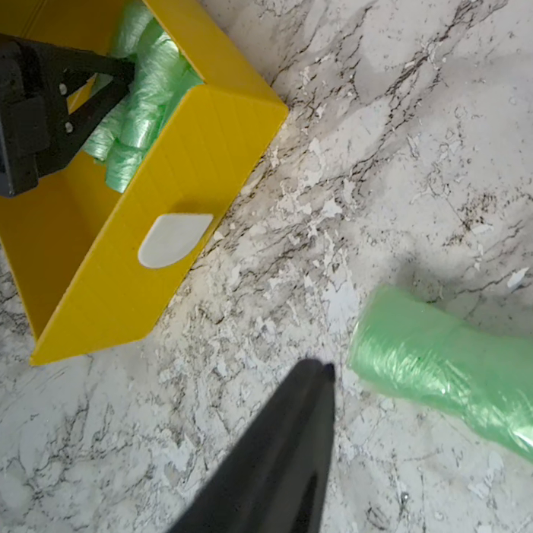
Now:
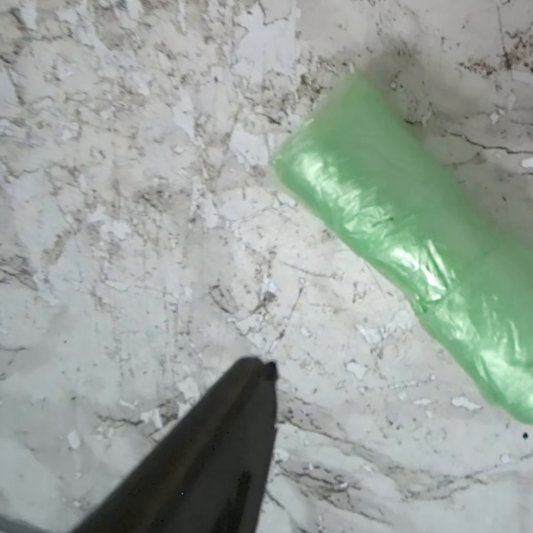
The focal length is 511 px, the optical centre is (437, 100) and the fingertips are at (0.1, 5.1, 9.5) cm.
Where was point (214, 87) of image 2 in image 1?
[323, 350]
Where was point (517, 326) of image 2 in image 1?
[523, 391]
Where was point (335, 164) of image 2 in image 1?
[377, 342]
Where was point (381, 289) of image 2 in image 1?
[469, 442]
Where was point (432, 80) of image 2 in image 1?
[433, 266]
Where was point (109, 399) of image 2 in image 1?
out of view
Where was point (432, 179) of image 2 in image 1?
[441, 323]
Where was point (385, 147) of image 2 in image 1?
[410, 319]
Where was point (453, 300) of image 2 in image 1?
[475, 394]
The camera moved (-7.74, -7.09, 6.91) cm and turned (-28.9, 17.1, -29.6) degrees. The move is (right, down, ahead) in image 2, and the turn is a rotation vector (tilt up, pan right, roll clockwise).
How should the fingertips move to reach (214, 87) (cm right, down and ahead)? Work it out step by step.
Same point in image 1: (323, 350)
Lens distortion: small, but non-square pixels can throw off triangulation
Depth ≈ 18.5 cm
Right of the camera = (x - centre x) * depth / focal length = (214 - 437) * 18.5 / 511 = -8.1 cm
Down from the camera = (y - centre y) * depth / focal length = (87 - 100) * 18.5 / 511 = -0.5 cm
From the fingertips = (right, down, depth) - fingertips = (-8.1, -0.5, 18.5) - (0.1, 5.1, 9.5) = (-8.2, -5.6, 9.0) cm
Between the fingers? no
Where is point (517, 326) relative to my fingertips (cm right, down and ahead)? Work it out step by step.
Same point in image 1: (523, 391)
Lens distortion: small
Without the rotation = (523, 391) rotated by (28.9, -17.1, 29.6) degrees = (295, 85)
Disparity in y = 85 - 326 = -241 px
Pixels from centre = 85 - 100 = -15 px
Depth = (focal length * move down - pixels from centre * move ahead) / disparity = (511 * (-7.09) - (-15) * 6.91) / (-241) = (-3622.99 - (-103.65)) / (-241) = -3519.34 / (-241) = 14.6 cm
Right of the camera ≈ 2.3 cm
Down from the camera ≈ 6.0 cm
From the fingertips = (right, down, depth) - fingertips = (2.3, 6.0, 14.6) - (0.1, 5.1, 9.5) = (2.2, 0.9, 5.1) cm
Between the fingers? no
